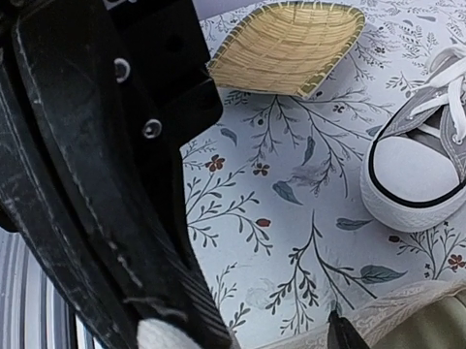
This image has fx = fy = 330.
Q1. To centre the shoe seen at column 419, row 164 in the frame, would a right or left pan of the camera help?
1: left
2: right
A1. 2

Q2. Moving sideways, through which edge could the shoe leave the frame only after the longer trip: left or right?
1: right
2: left
A2. 2

